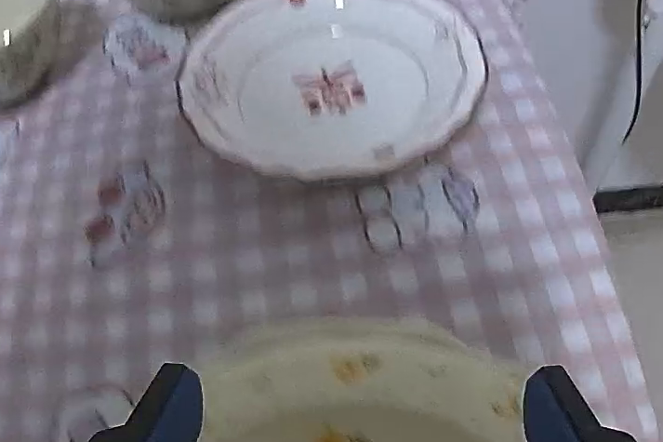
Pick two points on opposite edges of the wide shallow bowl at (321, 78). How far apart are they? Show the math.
True span ≈ 17.4 cm
Edge pixels: (179, 78), (485, 78)
Span in pixels = 485 - 179 = 306 px
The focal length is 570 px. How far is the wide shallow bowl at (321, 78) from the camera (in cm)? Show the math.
Distance = focal length · true span / span in pixels = 570 · 17.4 / 306 = 32.4 cm
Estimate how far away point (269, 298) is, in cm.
27.0
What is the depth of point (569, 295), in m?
0.263
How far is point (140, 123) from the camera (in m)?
0.342
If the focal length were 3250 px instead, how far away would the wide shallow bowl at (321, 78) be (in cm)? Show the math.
Distance = focal length · true span / span in pixels = 3250 · 17.4 / 306 = 184.8 cm
